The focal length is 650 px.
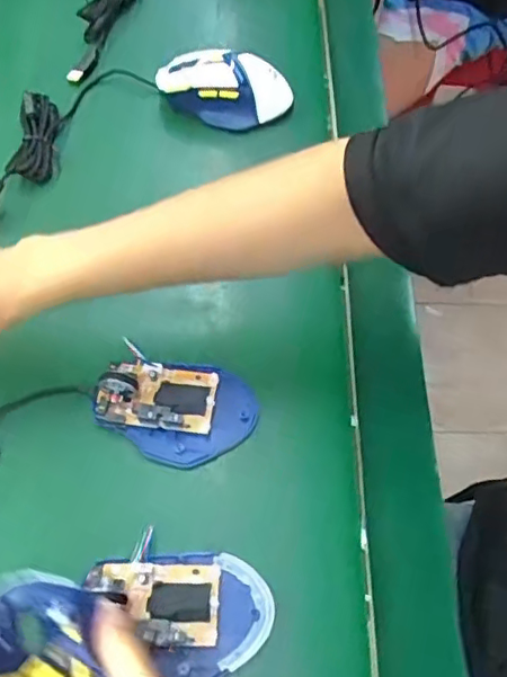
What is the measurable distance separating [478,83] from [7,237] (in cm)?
88.5

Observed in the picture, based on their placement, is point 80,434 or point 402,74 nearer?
point 80,434

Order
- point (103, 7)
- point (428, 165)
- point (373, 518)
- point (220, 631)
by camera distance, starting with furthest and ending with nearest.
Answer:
point (103, 7)
point (373, 518)
point (220, 631)
point (428, 165)

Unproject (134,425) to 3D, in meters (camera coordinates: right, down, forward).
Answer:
(-0.079, 0.058, 0.439)

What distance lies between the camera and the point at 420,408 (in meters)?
0.440

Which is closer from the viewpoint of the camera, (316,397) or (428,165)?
(428,165)

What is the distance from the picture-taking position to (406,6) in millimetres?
956

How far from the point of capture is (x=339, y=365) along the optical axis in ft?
1.604

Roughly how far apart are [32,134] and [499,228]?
414 mm

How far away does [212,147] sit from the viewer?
0.592m

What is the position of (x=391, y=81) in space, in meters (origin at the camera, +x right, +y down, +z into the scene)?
(0.227, -0.421, 1.068)

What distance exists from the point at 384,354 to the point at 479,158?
17.3 centimetres

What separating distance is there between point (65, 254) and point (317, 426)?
219 millimetres

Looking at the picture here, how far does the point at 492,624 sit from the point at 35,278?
373 mm

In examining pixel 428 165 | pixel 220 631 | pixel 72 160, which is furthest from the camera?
pixel 72 160

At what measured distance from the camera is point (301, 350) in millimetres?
489

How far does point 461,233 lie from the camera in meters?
0.332

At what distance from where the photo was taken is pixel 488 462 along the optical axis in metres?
1.247

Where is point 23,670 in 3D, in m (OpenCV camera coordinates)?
(-0.107, 0.154, 0.304)

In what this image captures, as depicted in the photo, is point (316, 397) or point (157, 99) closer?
point (316, 397)

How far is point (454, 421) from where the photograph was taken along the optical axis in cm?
124.1

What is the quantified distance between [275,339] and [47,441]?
176 millimetres

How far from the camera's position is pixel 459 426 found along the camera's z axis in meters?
1.242
